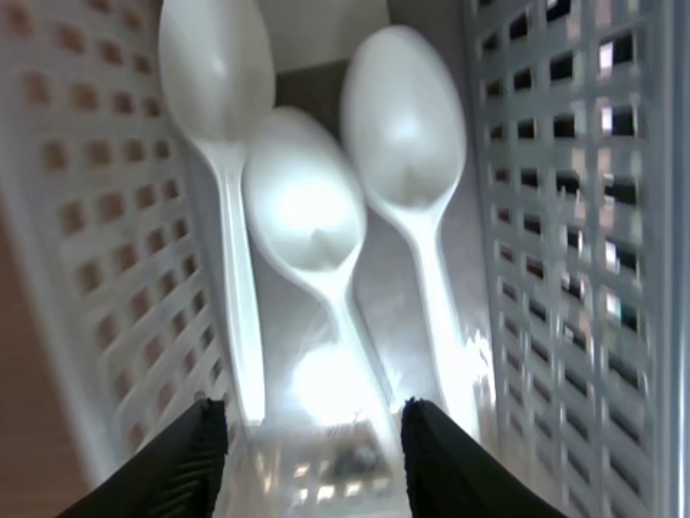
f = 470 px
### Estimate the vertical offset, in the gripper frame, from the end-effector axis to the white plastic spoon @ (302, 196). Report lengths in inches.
Move 1.0 in up.

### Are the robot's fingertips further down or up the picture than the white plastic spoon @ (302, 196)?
The robot's fingertips are further down in the picture.

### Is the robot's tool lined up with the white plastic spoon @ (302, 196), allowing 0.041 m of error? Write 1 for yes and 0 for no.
1

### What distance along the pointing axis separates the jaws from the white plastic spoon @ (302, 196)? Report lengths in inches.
2.9 in along the approach axis.

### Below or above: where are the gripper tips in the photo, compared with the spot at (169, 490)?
In the photo, the gripper tips are above the spot at (169, 490).

